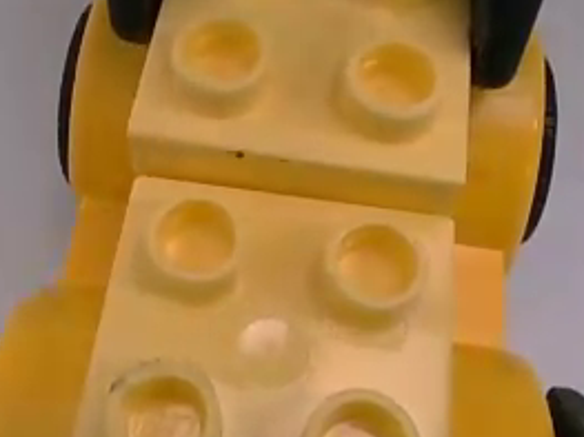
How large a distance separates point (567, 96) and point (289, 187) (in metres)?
0.071

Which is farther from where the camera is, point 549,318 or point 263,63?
point 549,318

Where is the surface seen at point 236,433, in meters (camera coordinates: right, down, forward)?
(-0.005, 0.018, 0.075)

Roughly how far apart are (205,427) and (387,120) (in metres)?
0.033

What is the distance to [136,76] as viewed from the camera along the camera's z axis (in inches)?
3.86

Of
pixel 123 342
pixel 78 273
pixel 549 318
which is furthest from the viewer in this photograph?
pixel 549 318

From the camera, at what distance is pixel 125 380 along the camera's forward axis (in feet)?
0.242

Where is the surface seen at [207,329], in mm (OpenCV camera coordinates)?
(-8, 10, 78)

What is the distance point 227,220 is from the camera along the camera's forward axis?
0.268 ft

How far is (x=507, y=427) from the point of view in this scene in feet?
0.270

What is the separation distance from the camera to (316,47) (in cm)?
8.9

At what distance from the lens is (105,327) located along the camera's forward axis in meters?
0.078

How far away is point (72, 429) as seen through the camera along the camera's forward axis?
0.258 feet

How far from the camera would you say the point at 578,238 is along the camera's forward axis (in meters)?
0.128

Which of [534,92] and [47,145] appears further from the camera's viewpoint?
[47,145]

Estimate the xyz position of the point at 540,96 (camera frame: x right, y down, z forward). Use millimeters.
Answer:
(29, -14, 101)

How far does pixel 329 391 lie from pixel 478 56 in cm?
3.8

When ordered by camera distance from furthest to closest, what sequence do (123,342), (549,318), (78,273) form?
(549,318)
(78,273)
(123,342)

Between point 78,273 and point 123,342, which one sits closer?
point 123,342

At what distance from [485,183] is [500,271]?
0.036 feet

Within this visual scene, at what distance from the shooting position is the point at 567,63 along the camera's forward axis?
0.466ft
